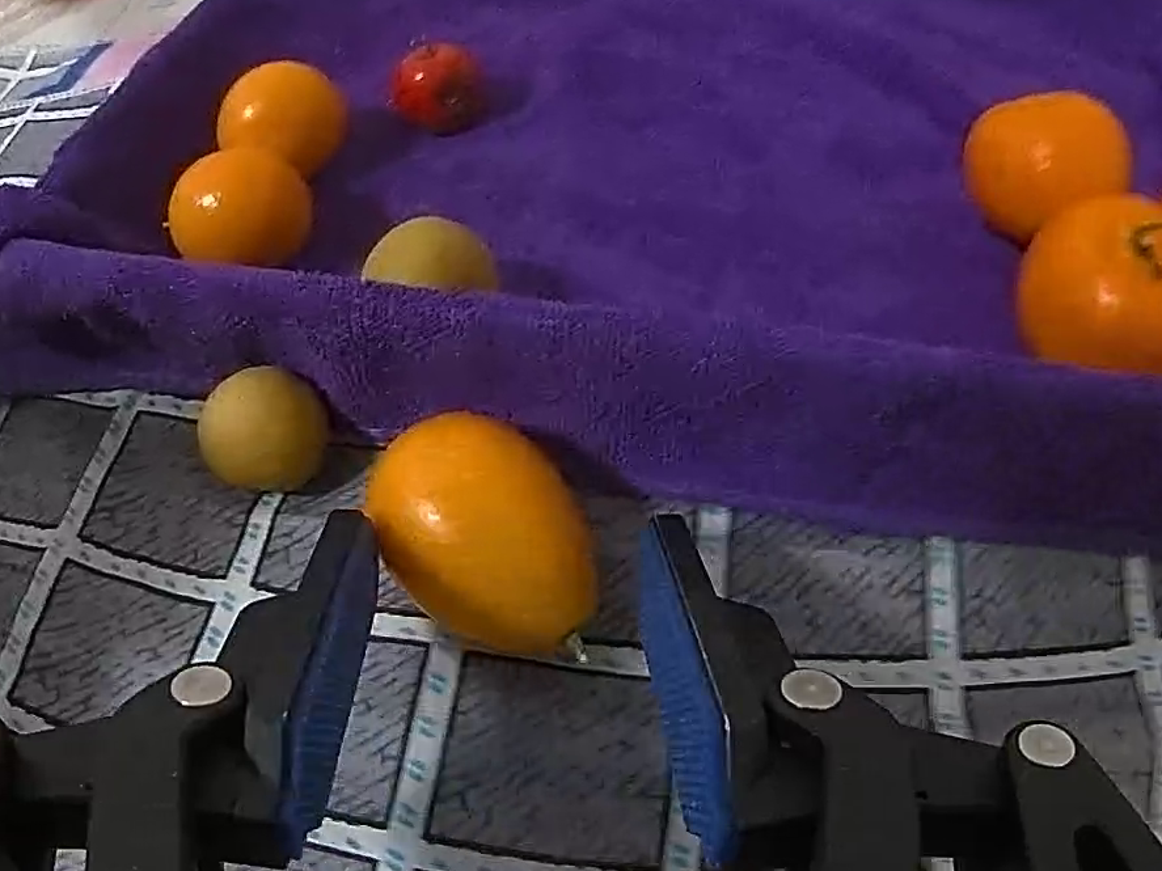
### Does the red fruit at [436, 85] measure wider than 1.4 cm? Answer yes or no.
yes

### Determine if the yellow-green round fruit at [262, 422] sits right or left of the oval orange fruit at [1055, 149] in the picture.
left

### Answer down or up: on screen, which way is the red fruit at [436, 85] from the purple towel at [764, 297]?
up

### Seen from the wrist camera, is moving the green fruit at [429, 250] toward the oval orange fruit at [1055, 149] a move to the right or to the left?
right

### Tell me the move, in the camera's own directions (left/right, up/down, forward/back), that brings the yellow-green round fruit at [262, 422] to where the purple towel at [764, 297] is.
right 9.8 cm / up 2.3 cm / forward 2.1 cm

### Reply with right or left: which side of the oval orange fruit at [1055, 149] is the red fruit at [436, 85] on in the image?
left

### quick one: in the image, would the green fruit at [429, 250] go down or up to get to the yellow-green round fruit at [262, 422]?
down

